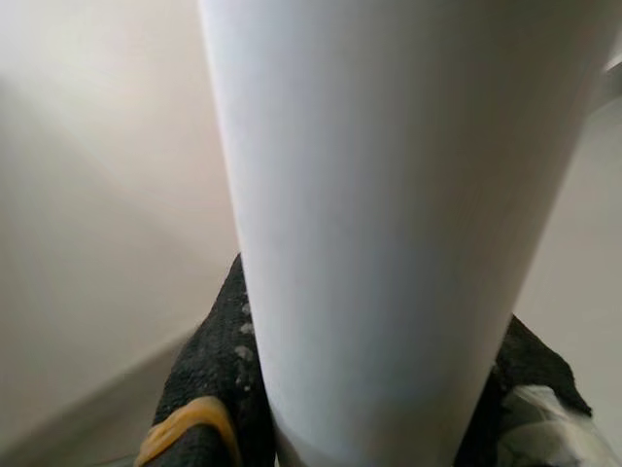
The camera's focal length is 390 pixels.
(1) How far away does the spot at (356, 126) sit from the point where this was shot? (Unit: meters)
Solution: 0.046
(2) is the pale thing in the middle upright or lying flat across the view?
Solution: looks upright
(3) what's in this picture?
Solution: a big smooth white cylinder-like object fills the middle, with dark gripper fingers on either side of it, one with a yellowish band, against a plain pale background.
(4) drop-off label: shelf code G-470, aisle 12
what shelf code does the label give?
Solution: the shelf code is G-470.
